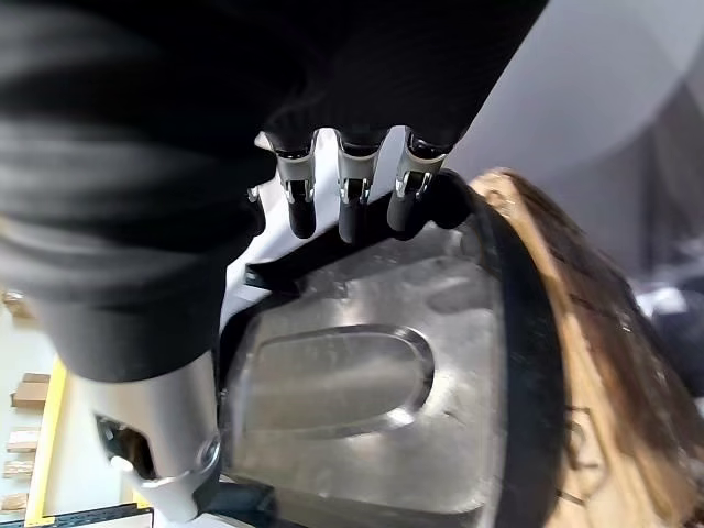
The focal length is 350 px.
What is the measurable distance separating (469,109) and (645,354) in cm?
14.7

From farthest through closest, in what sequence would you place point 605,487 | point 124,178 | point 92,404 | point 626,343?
point 626,343 → point 605,487 → point 92,404 → point 124,178

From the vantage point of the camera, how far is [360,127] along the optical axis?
8.1 centimetres

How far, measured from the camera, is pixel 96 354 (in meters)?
0.06

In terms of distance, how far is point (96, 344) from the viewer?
6.1 cm

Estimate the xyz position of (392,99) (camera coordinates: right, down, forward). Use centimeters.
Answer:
(1.2, -3.8, 7.3)

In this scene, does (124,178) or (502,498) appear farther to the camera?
(502,498)

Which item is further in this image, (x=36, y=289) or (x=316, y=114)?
(x=316, y=114)

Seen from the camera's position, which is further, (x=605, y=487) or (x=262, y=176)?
(x=605, y=487)

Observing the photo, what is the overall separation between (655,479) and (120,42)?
0.529ft

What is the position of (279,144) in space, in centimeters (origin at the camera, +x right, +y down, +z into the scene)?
(-2.0, -4.8, 12.3)

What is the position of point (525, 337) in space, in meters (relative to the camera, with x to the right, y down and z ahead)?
(0.069, 0.021, 0.127)

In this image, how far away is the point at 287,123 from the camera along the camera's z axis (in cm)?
7.6

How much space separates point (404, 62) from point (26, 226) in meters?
0.07

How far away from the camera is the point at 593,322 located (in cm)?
13.5

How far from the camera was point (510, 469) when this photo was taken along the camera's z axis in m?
0.11

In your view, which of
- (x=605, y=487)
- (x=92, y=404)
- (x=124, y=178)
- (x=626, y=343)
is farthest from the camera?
(x=626, y=343)

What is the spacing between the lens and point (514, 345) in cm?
12.3

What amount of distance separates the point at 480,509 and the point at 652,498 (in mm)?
51

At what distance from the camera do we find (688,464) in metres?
0.12

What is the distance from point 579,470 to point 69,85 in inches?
6.07

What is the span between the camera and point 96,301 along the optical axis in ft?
0.18
